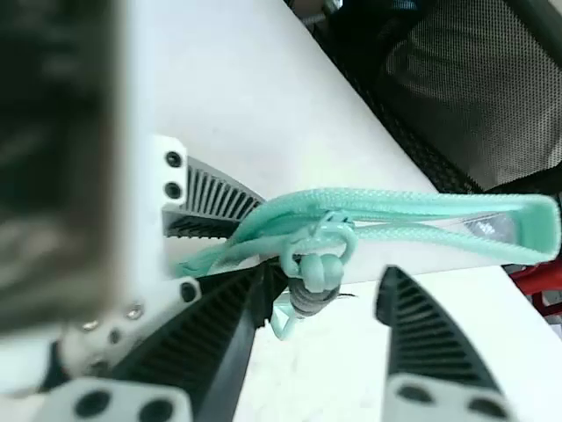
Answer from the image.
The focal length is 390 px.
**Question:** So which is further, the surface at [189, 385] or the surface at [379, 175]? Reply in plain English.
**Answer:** The surface at [379, 175], I'd say.

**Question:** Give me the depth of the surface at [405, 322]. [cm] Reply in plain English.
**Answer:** About 9.8 centimeters from the camera.

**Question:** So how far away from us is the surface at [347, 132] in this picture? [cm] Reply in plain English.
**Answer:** Looks like 44.2 centimeters.

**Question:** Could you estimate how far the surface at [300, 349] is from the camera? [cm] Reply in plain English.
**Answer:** Somewhere near 34.4 centimeters.

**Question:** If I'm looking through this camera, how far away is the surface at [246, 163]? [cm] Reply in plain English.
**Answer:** Roughly 36.2 centimeters.

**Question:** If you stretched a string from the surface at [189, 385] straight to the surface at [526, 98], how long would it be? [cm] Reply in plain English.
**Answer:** I get 57.8 centimeters.

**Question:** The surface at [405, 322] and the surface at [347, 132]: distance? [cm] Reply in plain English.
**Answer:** I'd say 36.4 centimeters.

